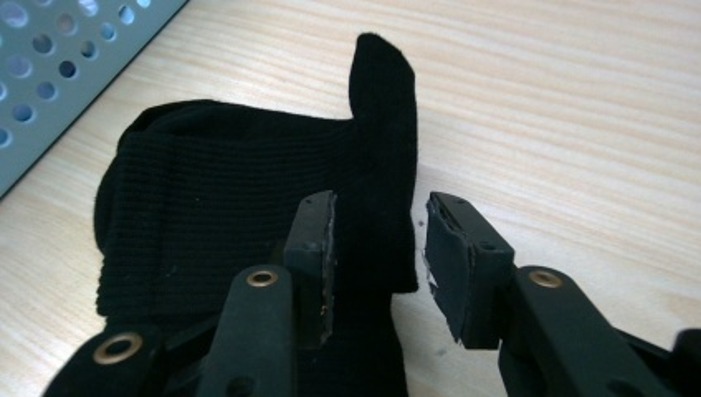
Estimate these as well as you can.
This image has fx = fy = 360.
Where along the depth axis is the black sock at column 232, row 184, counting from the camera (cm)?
15.9 cm.

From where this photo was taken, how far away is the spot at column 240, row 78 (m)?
0.202 m.

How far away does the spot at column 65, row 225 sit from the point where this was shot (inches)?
6.6 in.

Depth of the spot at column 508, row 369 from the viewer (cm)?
6.9 cm.

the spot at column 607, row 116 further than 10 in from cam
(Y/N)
N.

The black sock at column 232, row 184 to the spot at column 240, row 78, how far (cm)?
7.6 cm.

